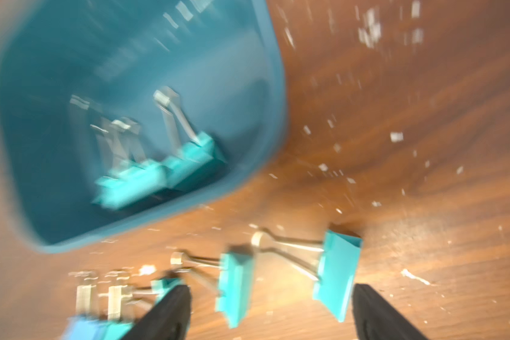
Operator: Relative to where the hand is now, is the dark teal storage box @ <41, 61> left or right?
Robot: That's left.
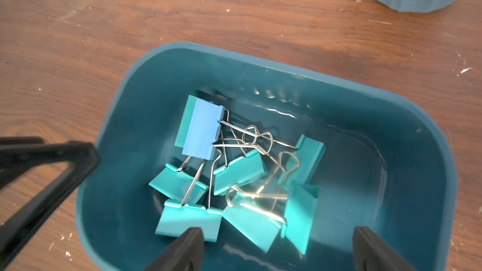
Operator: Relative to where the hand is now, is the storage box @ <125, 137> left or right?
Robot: That's left.
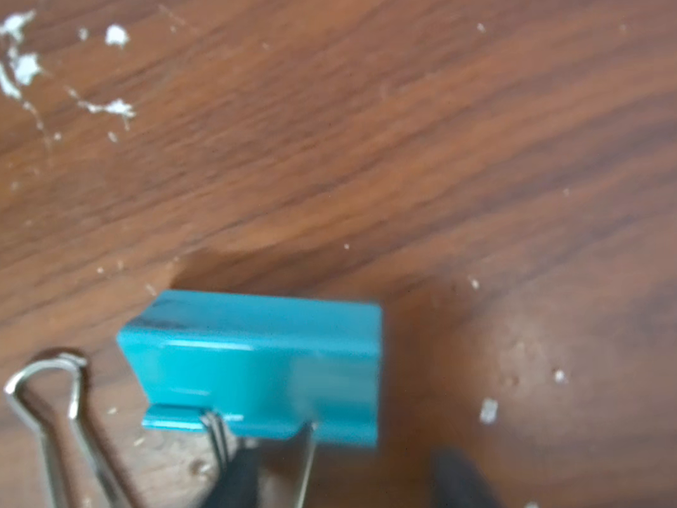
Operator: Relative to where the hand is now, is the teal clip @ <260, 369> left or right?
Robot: That's left.
